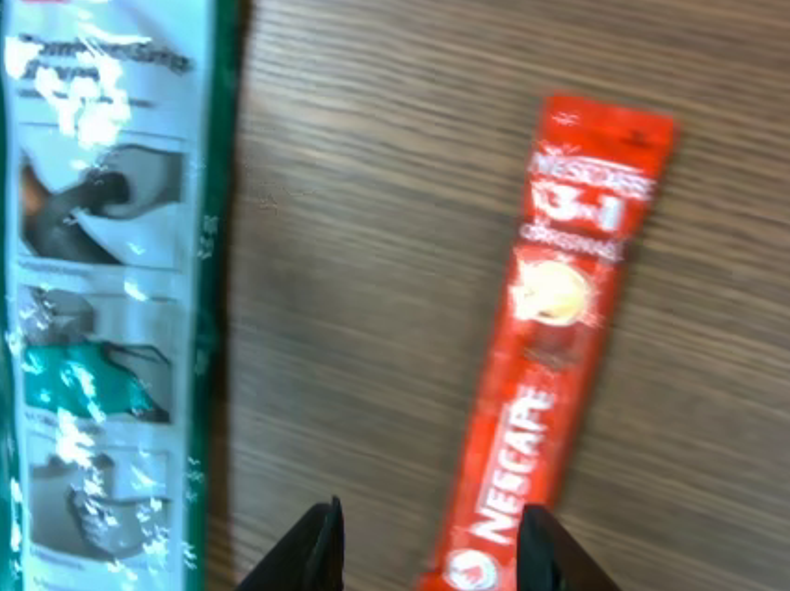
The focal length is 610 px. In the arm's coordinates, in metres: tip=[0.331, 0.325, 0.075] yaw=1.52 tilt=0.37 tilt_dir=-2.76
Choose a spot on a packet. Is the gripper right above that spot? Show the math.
Packet: at (603, 147)
Spot straight below the gripper: (473, 411)
Error right in the picture ≈ 0.032 m
Error up in the picture ≈ 0.071 m
Picture right, in the arm's axes = (cos(yaw), sin(yaw)) = (cos(1.52), sin(1.52)) = (0.051, 0.999)
Picture up, in the arm's axes = (-sin(yaw), cos(yaw)) = (-0.999, 0.051)
Move = error right × picture right + error up × picture up = 0.032 × (0.051, 0.999) + 0.071 × (-0.999, 0.051) = (-0.069, 0.036) m
New position = tip + move = (0.331, 0.325) + (-0.069, 0.036) = (0.262, 0.361) m
Length of the move = √((-0.069)² + 0.036²) = 0.078 m
Lined up (within 0.02 m)? 0.078 ≥ 0.02, so no
